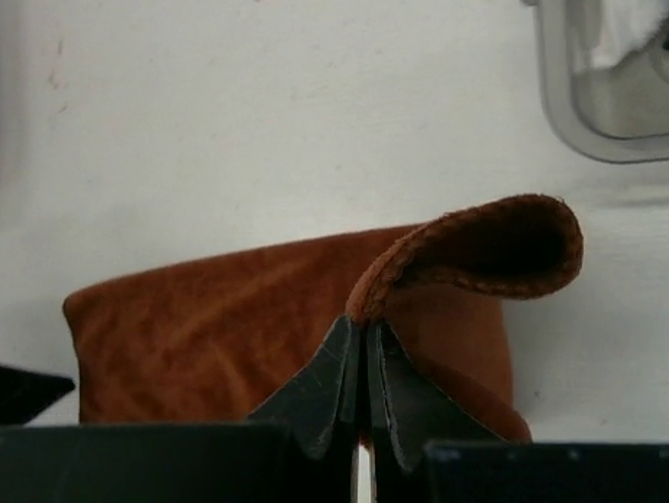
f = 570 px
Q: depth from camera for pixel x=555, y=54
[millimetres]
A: 295
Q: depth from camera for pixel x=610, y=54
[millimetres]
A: 344
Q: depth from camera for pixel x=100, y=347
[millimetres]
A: 555
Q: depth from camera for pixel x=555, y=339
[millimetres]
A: 369
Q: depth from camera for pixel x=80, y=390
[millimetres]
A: 563
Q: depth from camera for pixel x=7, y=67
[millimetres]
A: 660
